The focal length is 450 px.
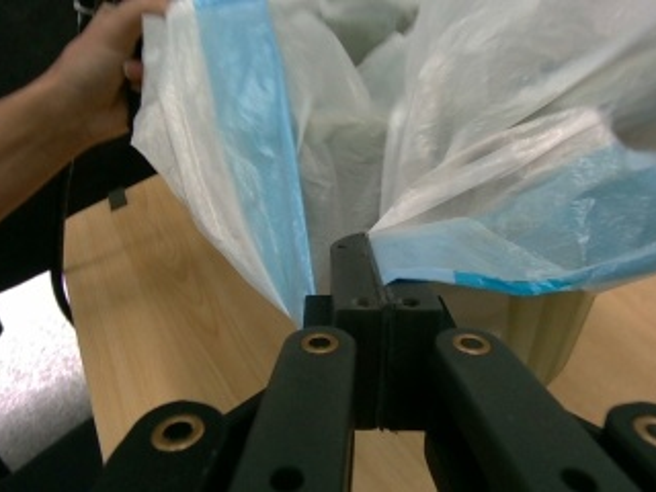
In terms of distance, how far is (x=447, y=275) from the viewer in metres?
0.097

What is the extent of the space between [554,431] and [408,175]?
93 millimetres

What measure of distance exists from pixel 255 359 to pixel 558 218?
248mm

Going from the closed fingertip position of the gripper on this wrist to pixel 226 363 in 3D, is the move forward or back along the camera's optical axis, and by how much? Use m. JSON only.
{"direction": "forward", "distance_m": 0.202}

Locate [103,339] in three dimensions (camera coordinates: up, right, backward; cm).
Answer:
(-7.6, -18.3, -36.2)

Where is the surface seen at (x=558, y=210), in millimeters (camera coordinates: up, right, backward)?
(9, 55, -106)

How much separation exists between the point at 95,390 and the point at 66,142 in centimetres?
18.1

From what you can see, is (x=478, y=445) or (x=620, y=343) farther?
(x=620, y=343)

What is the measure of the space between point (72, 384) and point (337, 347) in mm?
1337

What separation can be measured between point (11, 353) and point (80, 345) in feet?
3.901

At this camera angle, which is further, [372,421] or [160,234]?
[160,234]

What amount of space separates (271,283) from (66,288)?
38.5 cm

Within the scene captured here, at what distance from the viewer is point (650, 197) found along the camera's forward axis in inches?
4.01

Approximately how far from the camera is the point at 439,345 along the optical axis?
0.070 metres

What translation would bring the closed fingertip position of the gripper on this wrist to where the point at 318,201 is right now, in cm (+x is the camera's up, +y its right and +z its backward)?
(2.0, -1.2, -2.9)

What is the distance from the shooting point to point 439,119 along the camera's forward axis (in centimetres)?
13.4

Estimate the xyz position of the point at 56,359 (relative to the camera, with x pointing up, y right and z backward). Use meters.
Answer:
(-0.318, -0.759, -1.240)

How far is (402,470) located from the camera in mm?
236

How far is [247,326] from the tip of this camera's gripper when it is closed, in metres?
0.241

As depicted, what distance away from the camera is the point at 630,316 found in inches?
10.75

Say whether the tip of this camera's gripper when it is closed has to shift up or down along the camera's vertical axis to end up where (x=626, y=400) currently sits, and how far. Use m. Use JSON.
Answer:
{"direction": "down", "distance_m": 0.077}

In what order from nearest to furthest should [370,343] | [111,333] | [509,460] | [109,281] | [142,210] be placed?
[509,460], [370,343], [111,333], [109,281], [142,210]

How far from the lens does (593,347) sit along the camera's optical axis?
26.4cm

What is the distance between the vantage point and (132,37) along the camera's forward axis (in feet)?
0.950

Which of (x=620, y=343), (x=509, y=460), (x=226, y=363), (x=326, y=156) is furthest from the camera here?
(x=226, y=363)

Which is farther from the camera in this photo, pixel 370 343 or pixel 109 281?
pixel 109 281

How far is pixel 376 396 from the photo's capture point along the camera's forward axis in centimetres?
8.1
